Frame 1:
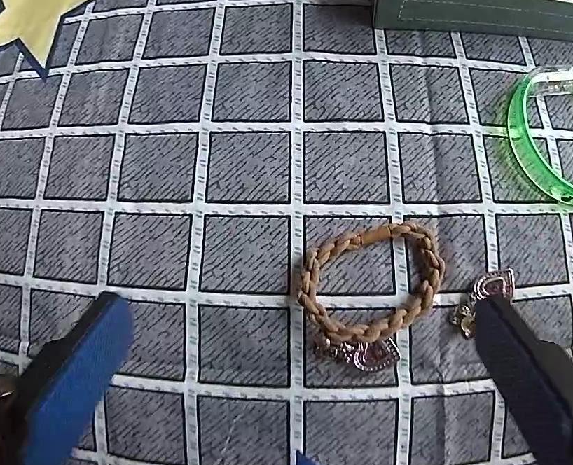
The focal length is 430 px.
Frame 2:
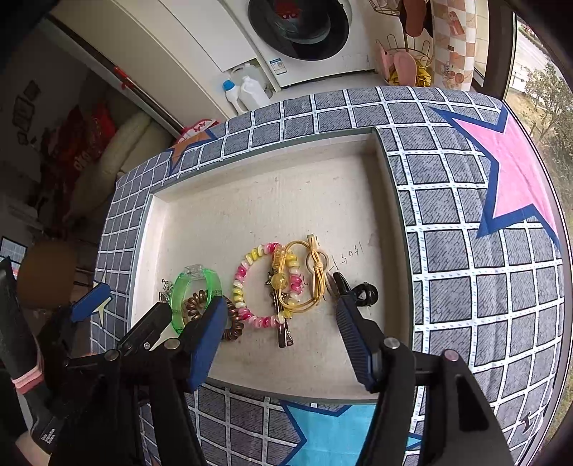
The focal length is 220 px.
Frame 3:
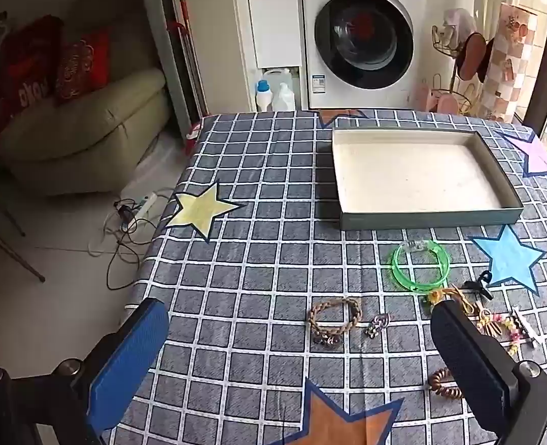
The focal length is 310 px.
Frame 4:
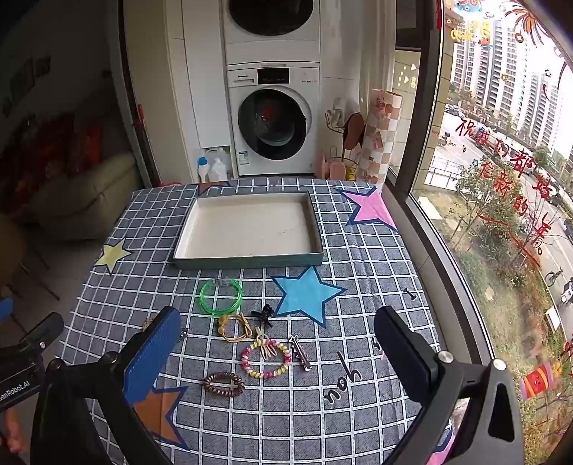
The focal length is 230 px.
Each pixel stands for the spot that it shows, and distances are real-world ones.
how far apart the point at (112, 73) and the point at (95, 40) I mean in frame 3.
approx. 22.6 cm
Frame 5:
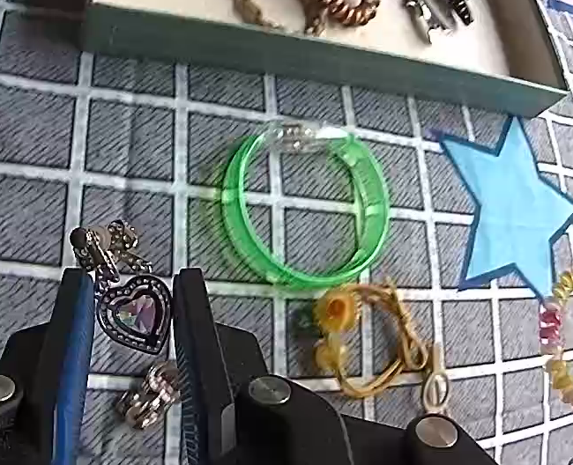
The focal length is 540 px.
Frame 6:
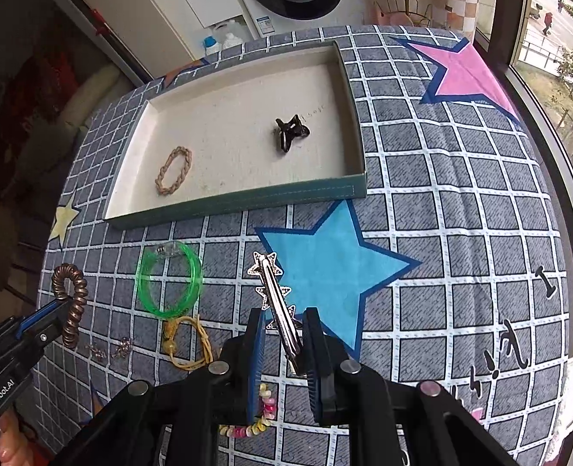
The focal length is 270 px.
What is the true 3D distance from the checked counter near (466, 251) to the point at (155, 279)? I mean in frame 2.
approx. 34.5 cm
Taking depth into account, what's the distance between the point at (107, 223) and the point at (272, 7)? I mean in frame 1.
approx. 14.2 cm
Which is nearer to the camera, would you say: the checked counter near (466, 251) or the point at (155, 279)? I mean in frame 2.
the checked counter near (466, 251)
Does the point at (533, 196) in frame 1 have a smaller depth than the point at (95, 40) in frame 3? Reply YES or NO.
YES
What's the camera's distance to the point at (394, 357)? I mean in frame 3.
approx. 30.0 cm
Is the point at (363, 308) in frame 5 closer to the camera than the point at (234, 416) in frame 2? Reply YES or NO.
NO
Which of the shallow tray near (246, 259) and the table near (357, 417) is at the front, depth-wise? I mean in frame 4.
the table
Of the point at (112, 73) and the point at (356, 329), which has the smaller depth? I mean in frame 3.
the point at (356, 329)
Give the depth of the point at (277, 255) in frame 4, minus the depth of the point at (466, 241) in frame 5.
13.2 cm
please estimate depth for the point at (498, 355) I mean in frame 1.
approx. 9.8 cm
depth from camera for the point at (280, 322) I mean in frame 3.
approx. 35.0 cm
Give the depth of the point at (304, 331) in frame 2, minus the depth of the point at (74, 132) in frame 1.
-3.3 cm
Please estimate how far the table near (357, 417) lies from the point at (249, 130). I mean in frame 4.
approx. 157.9 cm
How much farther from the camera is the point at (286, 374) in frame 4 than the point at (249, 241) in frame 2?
7.7 cm
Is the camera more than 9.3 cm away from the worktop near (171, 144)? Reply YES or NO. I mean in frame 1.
YES
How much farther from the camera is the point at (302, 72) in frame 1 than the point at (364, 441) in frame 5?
12.7 cm
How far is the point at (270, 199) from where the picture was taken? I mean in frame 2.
approx. 21.8 cm
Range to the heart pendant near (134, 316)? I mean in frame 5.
approx. 12.5 cm
